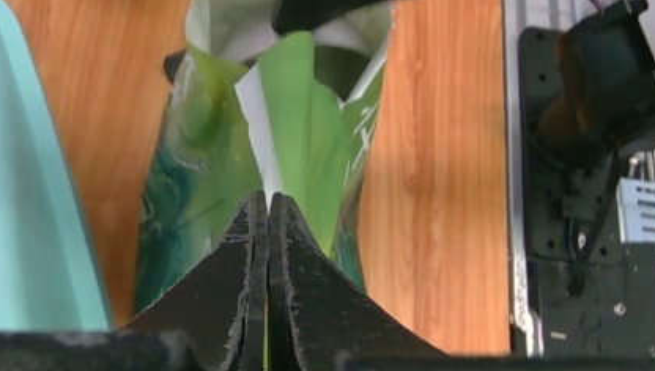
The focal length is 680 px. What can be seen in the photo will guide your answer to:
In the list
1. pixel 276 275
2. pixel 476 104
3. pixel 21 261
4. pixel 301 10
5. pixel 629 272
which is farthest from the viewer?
pixel 476 104

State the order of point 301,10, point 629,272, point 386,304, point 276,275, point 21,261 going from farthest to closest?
point 629,272 → point 386,304 → point 21,261 → point 301,10 → point 276,275

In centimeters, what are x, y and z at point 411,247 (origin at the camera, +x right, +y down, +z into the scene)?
(6.0, 4.5, 51.2)

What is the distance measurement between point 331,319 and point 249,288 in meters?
0.015

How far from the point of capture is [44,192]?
382mm

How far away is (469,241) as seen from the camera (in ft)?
1.711

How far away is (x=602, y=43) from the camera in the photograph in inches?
17.04

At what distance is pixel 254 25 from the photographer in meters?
0.278

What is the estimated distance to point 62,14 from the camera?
0.526 m

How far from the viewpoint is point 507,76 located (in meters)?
0.574

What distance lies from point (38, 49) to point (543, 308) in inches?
16.88

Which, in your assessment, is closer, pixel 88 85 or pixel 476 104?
pixel 88 85

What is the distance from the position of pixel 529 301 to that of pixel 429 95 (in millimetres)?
175

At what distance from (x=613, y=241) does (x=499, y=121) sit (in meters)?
0.123

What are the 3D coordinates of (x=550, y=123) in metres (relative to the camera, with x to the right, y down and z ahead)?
(0.166, -0.048, 0.522)

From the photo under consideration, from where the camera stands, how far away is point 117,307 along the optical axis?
0.462 meters

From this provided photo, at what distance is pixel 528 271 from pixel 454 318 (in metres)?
0.068

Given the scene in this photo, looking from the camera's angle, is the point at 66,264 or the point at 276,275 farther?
the point at 66,264

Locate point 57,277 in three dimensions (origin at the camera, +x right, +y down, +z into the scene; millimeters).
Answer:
(-148, 50, 366)

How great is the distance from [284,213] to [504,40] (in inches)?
19.71

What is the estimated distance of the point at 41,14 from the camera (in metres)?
0.523

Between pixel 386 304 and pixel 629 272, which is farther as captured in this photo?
pixel 629 272

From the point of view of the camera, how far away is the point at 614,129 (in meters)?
0.442
